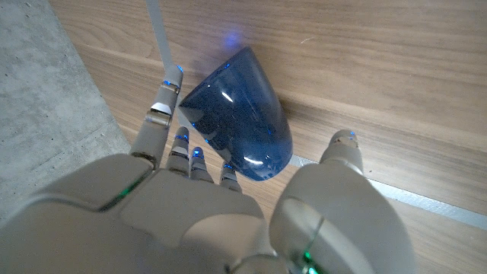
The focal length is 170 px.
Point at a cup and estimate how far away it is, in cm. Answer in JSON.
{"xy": [243, 114], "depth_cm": 13.9}
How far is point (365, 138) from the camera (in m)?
0.174
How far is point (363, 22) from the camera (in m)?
0.125
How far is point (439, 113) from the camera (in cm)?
13.7
